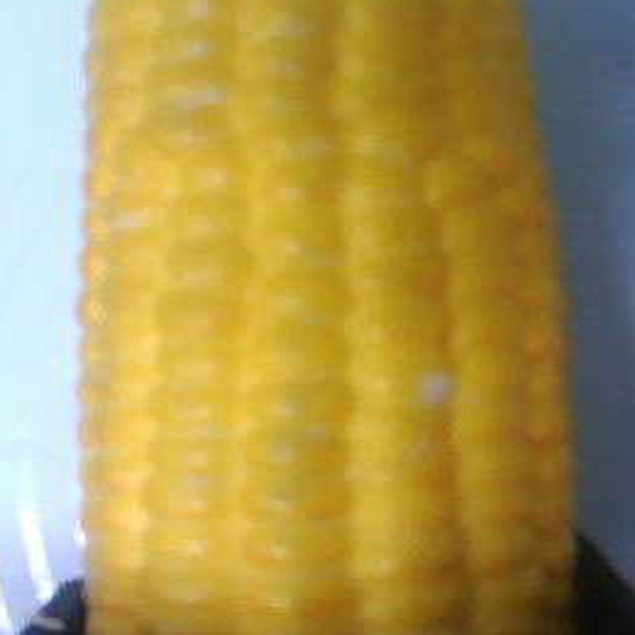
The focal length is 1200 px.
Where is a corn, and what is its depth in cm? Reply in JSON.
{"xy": [328, 418], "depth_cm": 9.3}
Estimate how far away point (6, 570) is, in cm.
14.8
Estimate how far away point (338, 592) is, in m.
0.091
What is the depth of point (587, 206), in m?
0.135
